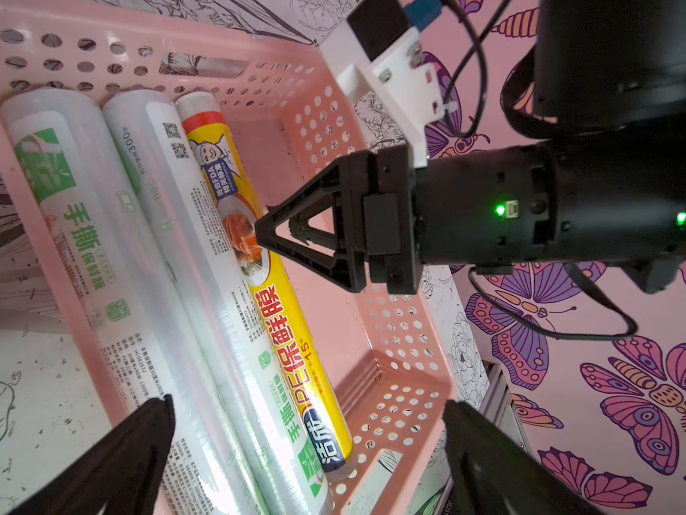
to point at the roll at (141, 113) how must the gripper move in left right and up down
Answer:
Left 4.2 in, then up 3.1 in
What's the straight-line gap from fingertip to the pink basket at (15, 43)?
Answer:
7.8 in
i need the depth for the roll at (141, 113)
Answer:
7.2 in
